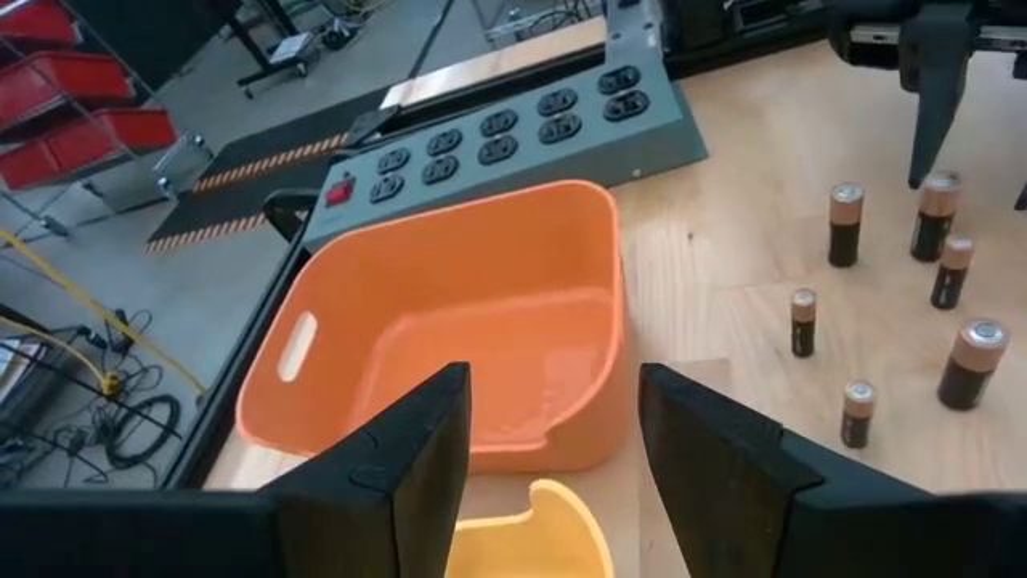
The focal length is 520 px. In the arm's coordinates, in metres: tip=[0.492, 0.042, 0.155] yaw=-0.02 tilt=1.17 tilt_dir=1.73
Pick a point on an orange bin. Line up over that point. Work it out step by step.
Orange bin: pixel (450, 321)
Going straight down, the gripper lands: below the picture
Error right in the picture ≈ -0.122 m
Error up in the picture ≈ 0.177 m
Picture right, in the arm's axes = (cos(yaw), sin(yaw)) = (cos(-0.02), sin(-0.02)) = (1.000, -0.020)
Picture up, in the arm's axes = (-sin(yaw), cos(yaw)) = (0.020, 1.000)
Move = error right × picture right + error up × picture up = -0.122 × (1.000, -0.020) + 0.177 × (0.020, 1.000) = (-0.118, 0.179) m
Target = tip + move = (0.492, 0.042) + (-0.118, 0.179) = (0.374, 0.221) m
Length of the move = √((-0.118)² + 0.179²) = 0.214 m
Lined up to begin with (within 0.02 m)? 0.214 ≥ 0.02, so no
